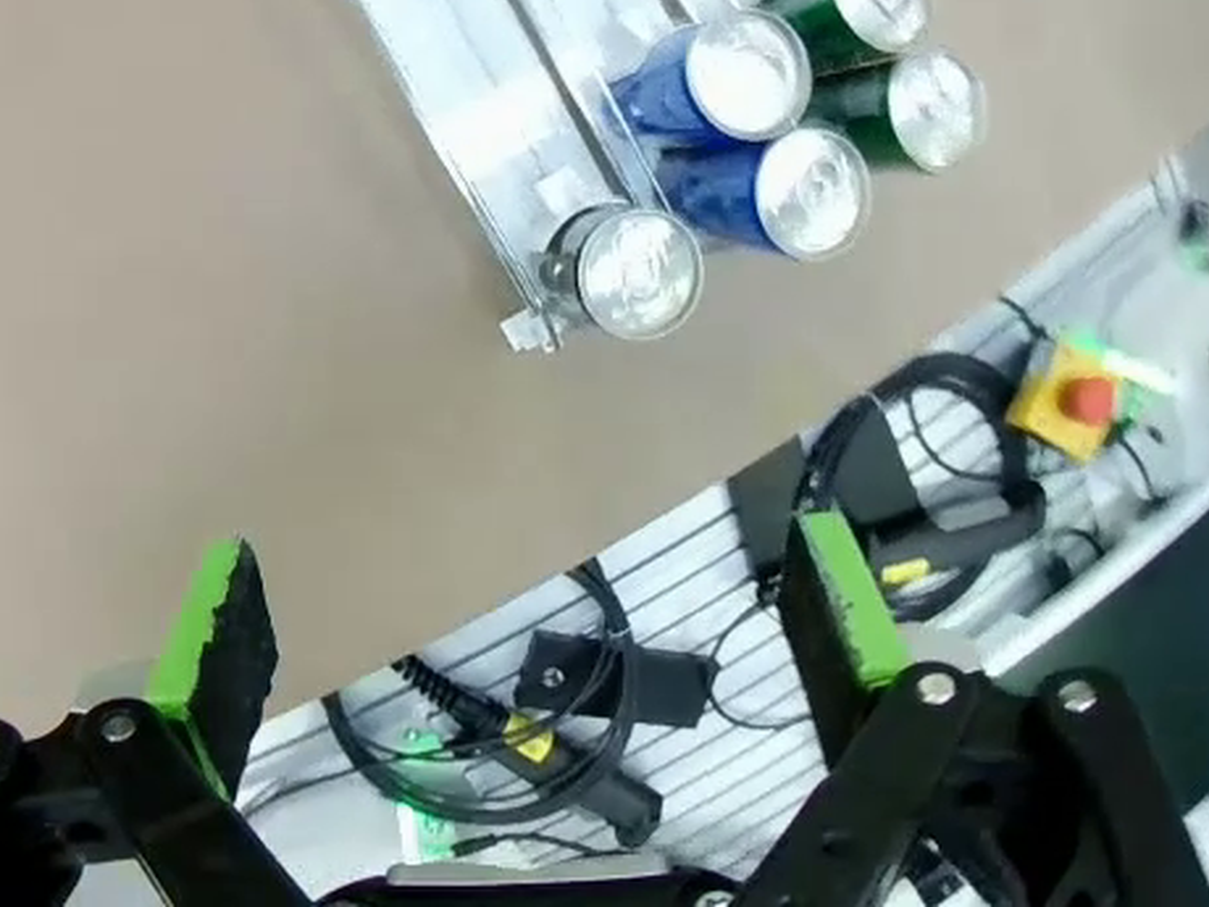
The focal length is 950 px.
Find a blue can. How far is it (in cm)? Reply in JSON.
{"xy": [726, 80], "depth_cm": 35.2}
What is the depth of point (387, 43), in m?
0.468
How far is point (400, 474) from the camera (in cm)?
50.6
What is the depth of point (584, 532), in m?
0.523
